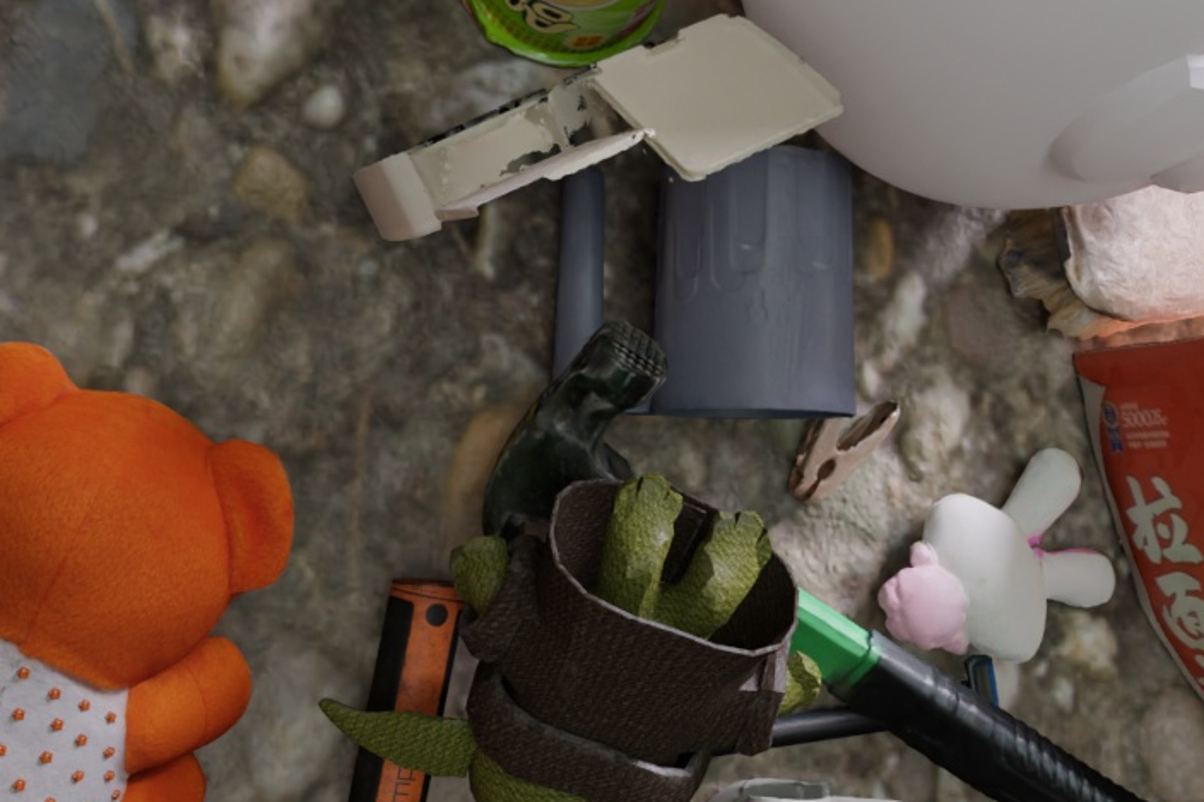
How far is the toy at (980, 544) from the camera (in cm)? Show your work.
Edges: (878, 589), (1078, 494)
Real size ≈ 9.7 cm
Size in the image = √((1078 - 878)² + (589 - 494)²) = 221 px
Focal length ≈ 1570 px
Depth = focal length · real size / size in the image = 1570 · 9.7 / 221 = 68.9 cm
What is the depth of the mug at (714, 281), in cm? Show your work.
Edges: (557, 281), (852, 281)
Real size ≈ 12.0 cm
Size in the image = 852 - 557 = 295 px
Depth = focal length · real size / size in the image = 1570 · 12.0 / 295 = 63.9 cm
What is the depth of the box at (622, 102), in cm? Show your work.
Edges: (380, 235), (799, 58)
Real size ≈ 16.4 cm
Size in the image = √((799 - 380)² + (235 - 58)²) = 455 px
Depth = focal length · real size / size in the image = 1570 · 16.4 / 455 = 56.6 cm
